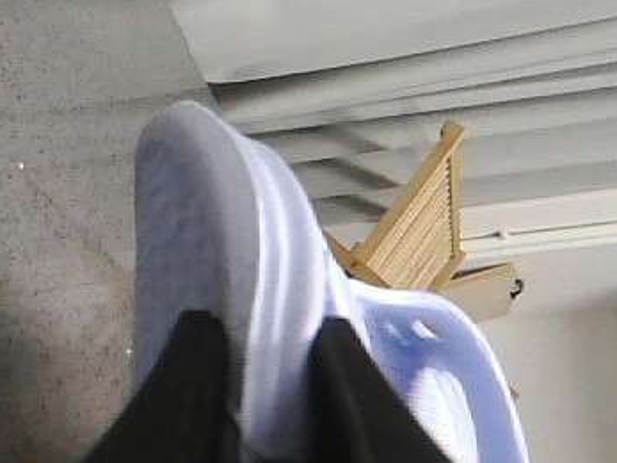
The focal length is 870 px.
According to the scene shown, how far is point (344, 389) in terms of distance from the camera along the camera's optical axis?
0.312 ft

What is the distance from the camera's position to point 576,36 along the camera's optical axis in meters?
0.977

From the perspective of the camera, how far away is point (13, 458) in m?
0.441

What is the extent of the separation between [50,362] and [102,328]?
8.4 centimetres

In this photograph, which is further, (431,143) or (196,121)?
(431,143)

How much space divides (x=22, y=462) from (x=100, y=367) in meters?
0.120

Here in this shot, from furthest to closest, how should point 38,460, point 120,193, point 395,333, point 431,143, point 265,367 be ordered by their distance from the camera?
point 431,143 > point 120,193 > point 38,460 > point 395,333 > point 265,367

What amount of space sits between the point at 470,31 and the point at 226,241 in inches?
34.06

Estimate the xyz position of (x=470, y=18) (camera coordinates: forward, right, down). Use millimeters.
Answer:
(916, 171, -224)

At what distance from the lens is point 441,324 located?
238 millimetres

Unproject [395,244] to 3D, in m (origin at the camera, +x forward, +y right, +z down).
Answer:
(1.093, 0.107, 0.016)

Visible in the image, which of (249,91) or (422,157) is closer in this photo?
(249,91)

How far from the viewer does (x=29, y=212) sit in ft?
1.571

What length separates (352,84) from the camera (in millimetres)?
1044

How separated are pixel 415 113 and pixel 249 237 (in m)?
1.043

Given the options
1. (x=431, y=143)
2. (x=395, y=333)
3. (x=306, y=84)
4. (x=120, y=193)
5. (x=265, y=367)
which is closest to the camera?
(x=265, y=367)

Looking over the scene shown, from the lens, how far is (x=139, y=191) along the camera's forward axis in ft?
0.517

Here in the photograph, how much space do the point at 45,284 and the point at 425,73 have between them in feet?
2.089

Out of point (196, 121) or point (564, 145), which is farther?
point (564, 145)

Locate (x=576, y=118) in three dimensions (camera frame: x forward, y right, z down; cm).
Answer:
(116.1, 35.1, -14.9)

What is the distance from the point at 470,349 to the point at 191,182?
0.412 ft

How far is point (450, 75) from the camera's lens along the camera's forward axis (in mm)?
1020

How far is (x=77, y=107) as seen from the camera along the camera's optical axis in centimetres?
56.4
